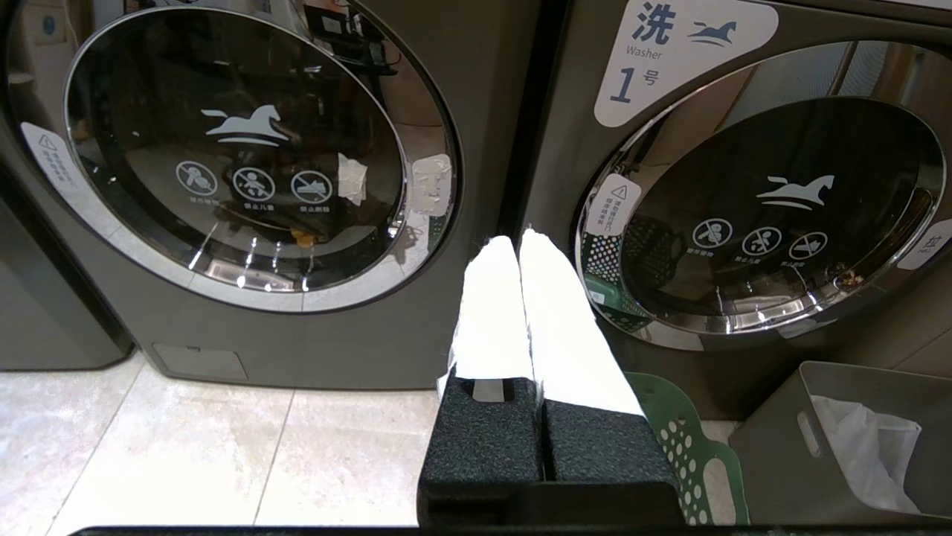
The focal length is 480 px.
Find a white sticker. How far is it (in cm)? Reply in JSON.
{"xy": [619, 192], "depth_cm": 61.0}
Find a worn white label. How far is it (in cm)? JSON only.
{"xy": [913, 263], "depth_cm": 69.1}
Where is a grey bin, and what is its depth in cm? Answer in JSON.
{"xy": [798, 490], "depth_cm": 83.5}
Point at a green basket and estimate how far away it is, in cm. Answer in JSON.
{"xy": [689, 449], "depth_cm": 75.7}
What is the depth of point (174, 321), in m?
0.860
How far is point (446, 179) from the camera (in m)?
0.641
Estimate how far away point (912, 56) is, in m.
0.479
